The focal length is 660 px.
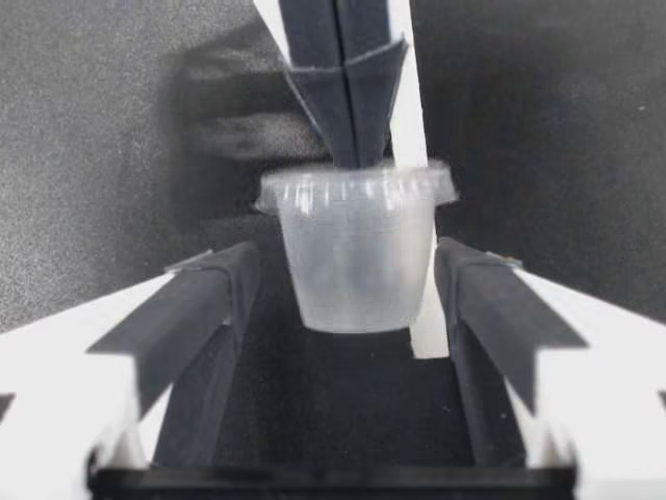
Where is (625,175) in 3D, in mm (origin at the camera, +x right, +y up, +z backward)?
(78, 22, -175)

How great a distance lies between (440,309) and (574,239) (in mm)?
40

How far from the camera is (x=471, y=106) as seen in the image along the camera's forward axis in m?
0.19

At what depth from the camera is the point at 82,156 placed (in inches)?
7.88

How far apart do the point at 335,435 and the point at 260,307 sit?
3.9 cm

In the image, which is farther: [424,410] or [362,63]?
[424,410]

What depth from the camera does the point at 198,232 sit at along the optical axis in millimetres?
187

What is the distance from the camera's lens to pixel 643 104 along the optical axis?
18.1 cm

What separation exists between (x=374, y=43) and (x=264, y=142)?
79 mm

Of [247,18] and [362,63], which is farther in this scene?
[247,18]

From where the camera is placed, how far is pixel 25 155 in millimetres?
203

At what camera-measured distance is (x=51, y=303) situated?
0.19m

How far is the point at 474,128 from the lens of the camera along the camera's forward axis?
0.19 m

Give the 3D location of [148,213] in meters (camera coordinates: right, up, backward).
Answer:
(-0.052, 0.013, -0.191)

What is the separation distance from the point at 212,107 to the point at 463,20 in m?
0.08

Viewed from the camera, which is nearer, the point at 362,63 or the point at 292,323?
the point at 362,63

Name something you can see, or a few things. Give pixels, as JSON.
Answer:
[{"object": "cup", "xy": [356, 250]}]

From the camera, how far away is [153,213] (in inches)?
7.51
